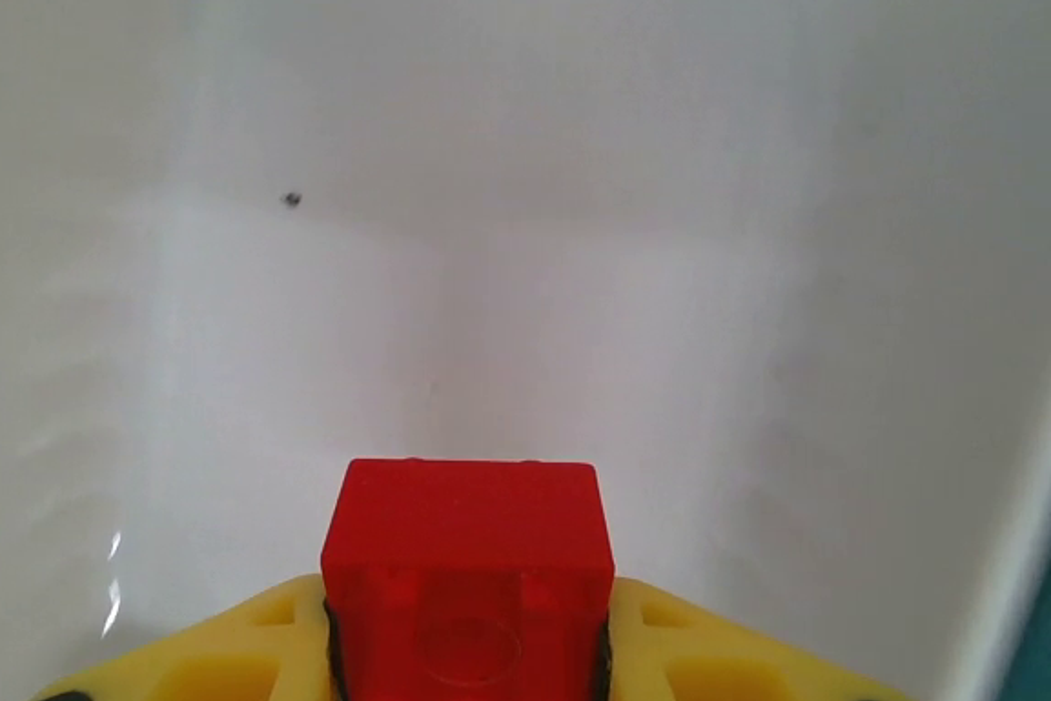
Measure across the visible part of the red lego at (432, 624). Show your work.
True size ≈ 2.9 cm
Endpoints: (337, 624), (603, 624)
Size in the image = 603 - 337 = 266 px
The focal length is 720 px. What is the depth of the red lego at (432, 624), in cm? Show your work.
Depth = focal length * true size / size in the image = 720 * 2.9 / 266 = 7.8 cm
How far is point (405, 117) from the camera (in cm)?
14.5
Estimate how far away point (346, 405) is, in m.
0.157
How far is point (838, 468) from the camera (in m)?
0.143
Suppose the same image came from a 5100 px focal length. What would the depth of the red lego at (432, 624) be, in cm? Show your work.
Depth = focal length * true size / size in the image = 5100 * 2.9 / 266 = 55.6 cm
